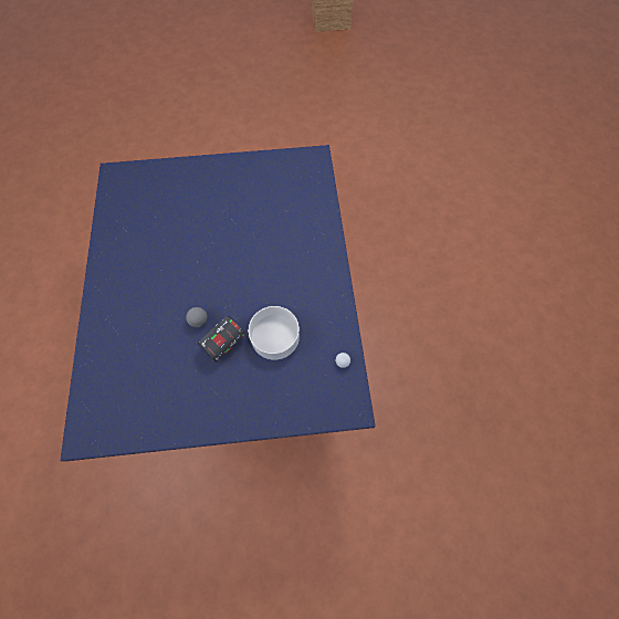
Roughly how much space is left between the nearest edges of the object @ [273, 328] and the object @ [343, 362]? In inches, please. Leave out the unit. 4.5
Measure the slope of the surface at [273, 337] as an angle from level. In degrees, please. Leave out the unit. 0
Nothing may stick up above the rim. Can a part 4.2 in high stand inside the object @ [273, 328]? Nope.
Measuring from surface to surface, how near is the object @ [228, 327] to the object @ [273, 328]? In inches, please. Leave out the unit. 0.5
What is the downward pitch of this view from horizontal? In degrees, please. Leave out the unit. 67
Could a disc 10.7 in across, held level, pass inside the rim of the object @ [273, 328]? Nope.
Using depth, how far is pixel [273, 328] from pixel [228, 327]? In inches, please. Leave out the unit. 5.3
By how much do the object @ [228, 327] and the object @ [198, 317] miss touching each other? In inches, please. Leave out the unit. 1.5
